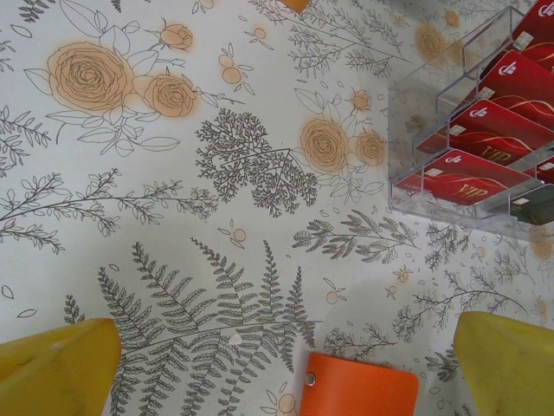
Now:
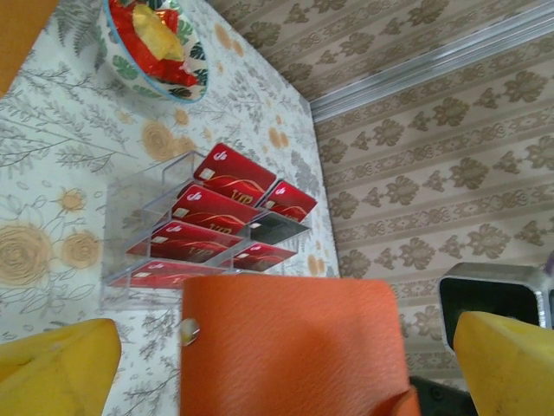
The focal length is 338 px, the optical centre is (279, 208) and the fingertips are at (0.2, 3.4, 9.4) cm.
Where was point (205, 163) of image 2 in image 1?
[523, 24]
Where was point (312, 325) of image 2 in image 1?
out of view
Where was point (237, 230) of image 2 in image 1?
[548, 127]
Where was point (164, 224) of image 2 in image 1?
[467, 106]
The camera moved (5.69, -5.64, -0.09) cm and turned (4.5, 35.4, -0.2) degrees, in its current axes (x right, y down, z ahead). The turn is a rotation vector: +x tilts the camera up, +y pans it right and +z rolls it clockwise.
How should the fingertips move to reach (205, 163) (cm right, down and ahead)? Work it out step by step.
Same point in image 1: (523, 24)
Lens distortion: small
Without the rotation = (523, 24) rotated by (-4.5, -35.4, 0.2) degrees = (279, 88)
Disparity in y = 88 − 163 = -75 px
Pixels from centre = 88 − 208 = -120 px
Depth = (focal length × move down − pixels from centre × move ahead) ÷ disparity = (338 × (-5.64) − (-120) × (-0.09)) ÷ (-75) = (-1906.32 − 10.8) ÷ (-75) = -1917.12 ÷ (-75) = 25.6 cm
Right of the camera = (x − centre x) × depth ÷ focal length = (205 − 279) × 25.6 ÷ 338 = -5.6 cm
Down from the camera = (y − centre y) × depth ÷ focal length = (163 − 208) × 25.6 ÷ 338 = -3.4 cm
Offset = (right, down, depth) − fingertips = (-5.6, -3.4, 25.6) − (0.2, 3.4, 9.4) = (-5.8, -6.8, 16.2) cm
Would the fingertips close on that exact spot? no
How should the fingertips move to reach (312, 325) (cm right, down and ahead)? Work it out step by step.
Same point in image 1: out of view, so can't triangulate
Estimated depth ≈ 9.7 cm
Right of the camera = (x − centre x) × depth ÷ focal length = (312 − 279) × 9.7 ÷ 338 = 0.9 cm
Down from the camera = (y − centre y) × depth ÷ focal length = (325 − 208) × 9.7 ÷ 338 = 3.4 cm
Offset = (right, down, depth) − fingertips = (0.9, 3.4, 9.7) − (0.2, 3.4, 9.4) = (0.7, 0.0, 0.3) cm
Would the fingertips close on that exact spot? yes
